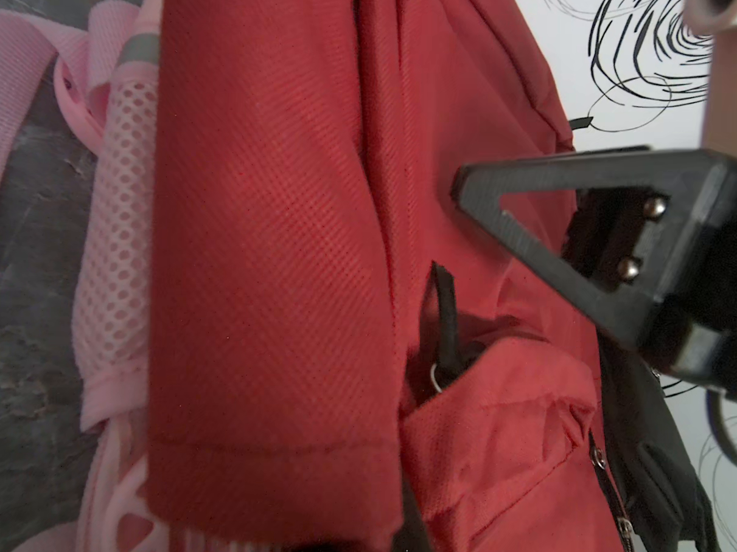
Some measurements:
Prompt: Is 0.03 metres forward too far, in the sense that the gripper's fingertips would go past the red fabric at pixel column 294, row 91?
a: Yes
b: No
Response: a

Prompt: Which horizontal direction in the frame should the gripper slide to get away from the red fabric at pixel column 294, row 91?
a: left
b: right
Response: b

